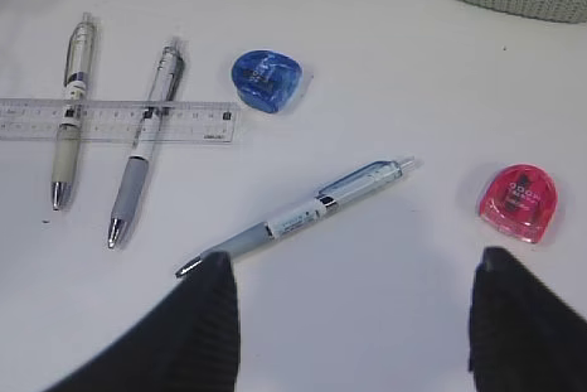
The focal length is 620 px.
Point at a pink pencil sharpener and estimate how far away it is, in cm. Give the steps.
Pixel: (520, 203)
Endpoints: (504, 232), (537, 167)
Span in the image = sqrt((537 - 504)**2 + (232 - 167)**2) = 73 px
Physical span ~ 4.1 cm
Depth = focal length * physical span / span in the image = 620 * 4.1 / 73 = 34.8 cm
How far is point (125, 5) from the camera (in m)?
0.447
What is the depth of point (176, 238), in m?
0.357
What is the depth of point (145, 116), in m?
0.387
